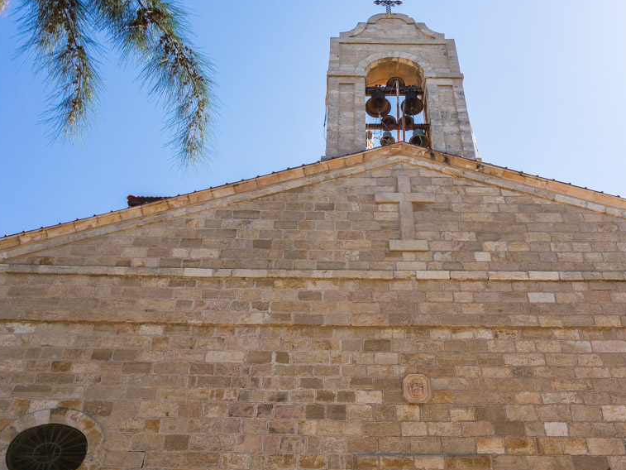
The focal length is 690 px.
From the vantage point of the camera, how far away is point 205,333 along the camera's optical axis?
7222 mm

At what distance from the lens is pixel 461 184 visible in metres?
8.46

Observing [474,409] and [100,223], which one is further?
[100,223]

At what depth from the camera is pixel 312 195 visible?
27.4ft

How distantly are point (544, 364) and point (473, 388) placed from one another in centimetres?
80

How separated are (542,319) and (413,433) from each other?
1.89 meters

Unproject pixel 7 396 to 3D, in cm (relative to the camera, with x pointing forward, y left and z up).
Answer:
(685, 292, -155)

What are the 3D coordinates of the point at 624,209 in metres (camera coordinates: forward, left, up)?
(8.01, -3.68, 0.30)

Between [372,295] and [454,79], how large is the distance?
4975 millimetres

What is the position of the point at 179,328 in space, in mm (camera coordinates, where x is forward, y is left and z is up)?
(7255, 1376, -966)

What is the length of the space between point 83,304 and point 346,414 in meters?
3.02

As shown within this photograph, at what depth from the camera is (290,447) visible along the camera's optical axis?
643 cm

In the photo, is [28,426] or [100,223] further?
[100,223]

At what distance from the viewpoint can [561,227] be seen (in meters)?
7.97

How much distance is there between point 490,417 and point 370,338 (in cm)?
140

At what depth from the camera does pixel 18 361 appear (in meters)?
7.07

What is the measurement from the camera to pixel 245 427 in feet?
21.5

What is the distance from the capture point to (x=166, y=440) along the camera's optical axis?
651 cm

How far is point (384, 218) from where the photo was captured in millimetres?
8123

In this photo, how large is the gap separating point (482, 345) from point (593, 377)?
3.66 feet

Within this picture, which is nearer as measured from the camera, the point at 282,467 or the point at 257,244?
the point at 282,467
